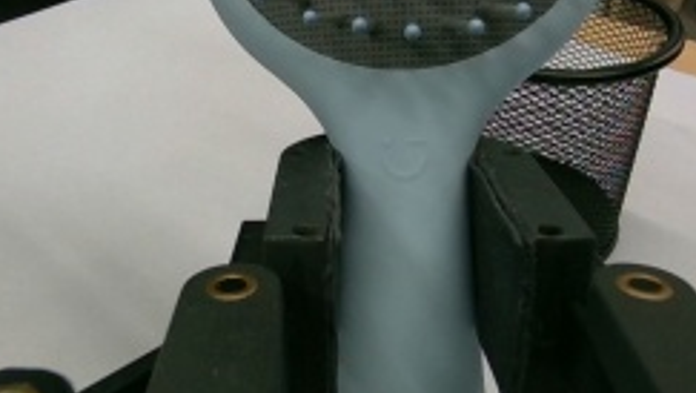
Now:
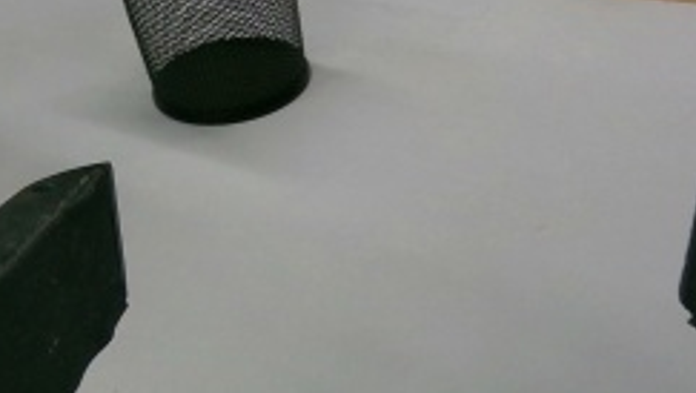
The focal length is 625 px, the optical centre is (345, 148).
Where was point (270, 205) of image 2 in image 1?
out of view
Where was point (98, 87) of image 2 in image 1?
hidden
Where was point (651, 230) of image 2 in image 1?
out of view
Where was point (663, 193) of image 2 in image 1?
out of view
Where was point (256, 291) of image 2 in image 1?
out of view
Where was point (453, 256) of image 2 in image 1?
out of view
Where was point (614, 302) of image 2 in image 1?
out of view
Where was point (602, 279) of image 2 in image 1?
out of view
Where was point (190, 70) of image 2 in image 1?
hidden
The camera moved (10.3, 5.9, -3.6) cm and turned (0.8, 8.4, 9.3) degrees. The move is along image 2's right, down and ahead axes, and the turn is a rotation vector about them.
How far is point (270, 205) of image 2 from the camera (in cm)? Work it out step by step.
Same point in image 1: out of view, so can't triangulate
Depth by eye: about 24.8 cm
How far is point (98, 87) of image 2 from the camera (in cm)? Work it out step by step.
Same point in image 1: hidden, so can't triangulate
Depth by eye: about 34.1 cm
